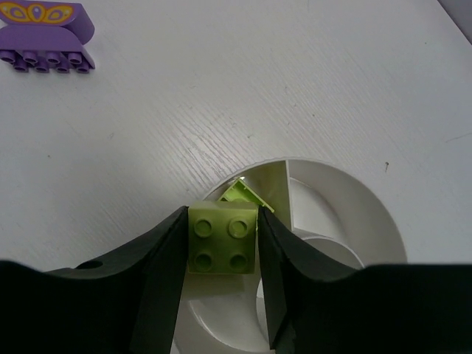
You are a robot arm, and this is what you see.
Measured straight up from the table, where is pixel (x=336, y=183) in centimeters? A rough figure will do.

8 cm

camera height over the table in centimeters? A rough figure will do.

26 cm

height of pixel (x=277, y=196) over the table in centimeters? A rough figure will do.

8 cm

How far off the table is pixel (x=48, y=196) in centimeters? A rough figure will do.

0 cm

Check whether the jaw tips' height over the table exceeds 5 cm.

yes

